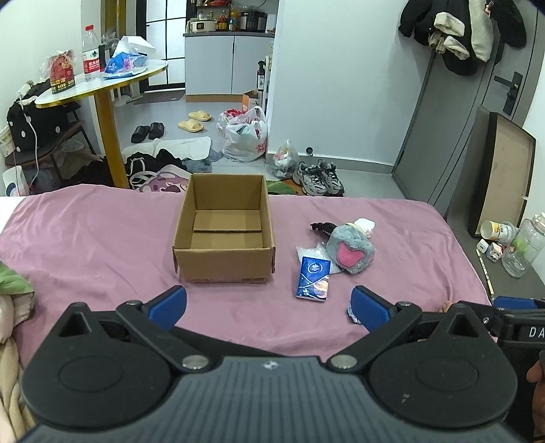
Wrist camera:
(1) To reach the blue tissue pack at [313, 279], does the cardboard box at [224, 242] need to go left or right, judging by the image?
1. left
2. right
Solution: 2
(2) With the gripper camera view in mind, would the blue tissue pack be narrower than 3 inches?
1. No
2. Yes
Solution: 2
